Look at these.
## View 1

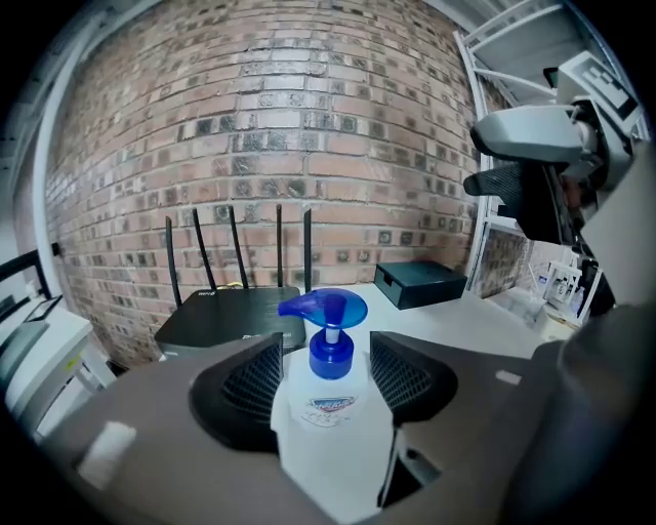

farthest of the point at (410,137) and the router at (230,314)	The point at (410,137)
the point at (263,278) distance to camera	16.3 in
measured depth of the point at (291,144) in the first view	12.8 in
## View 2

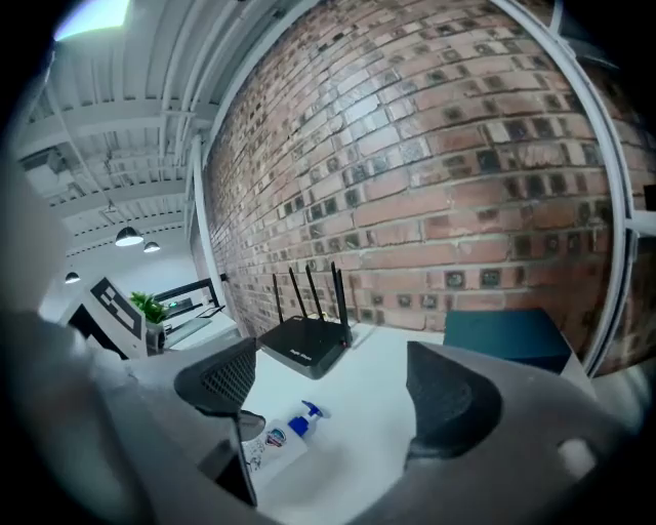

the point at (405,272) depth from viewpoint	14.4 in
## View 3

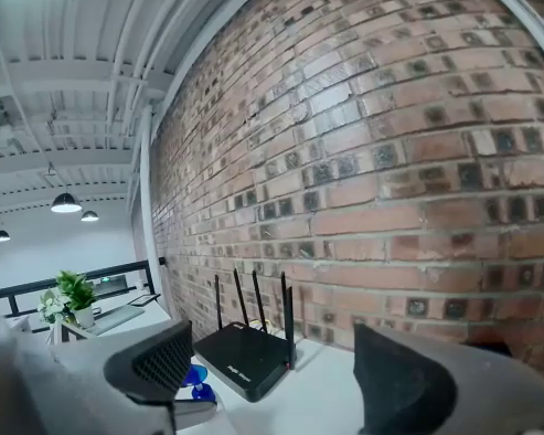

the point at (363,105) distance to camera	12.2 in
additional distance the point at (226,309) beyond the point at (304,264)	11.0 in
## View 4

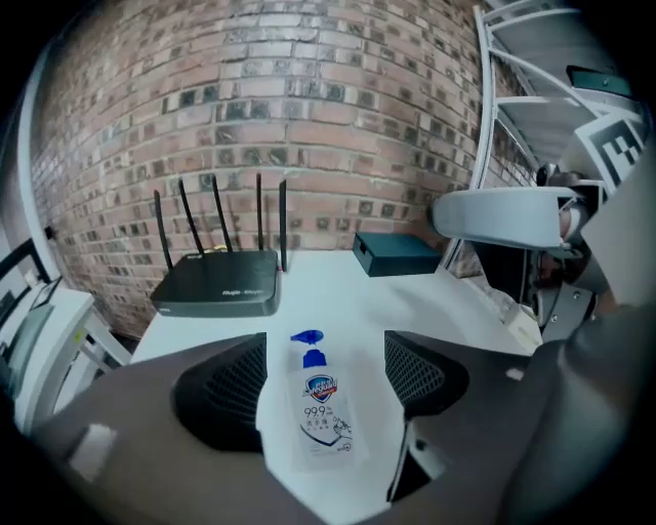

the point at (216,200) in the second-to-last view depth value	27.7 in
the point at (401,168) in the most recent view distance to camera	15.7 in
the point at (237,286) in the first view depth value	15.9 in
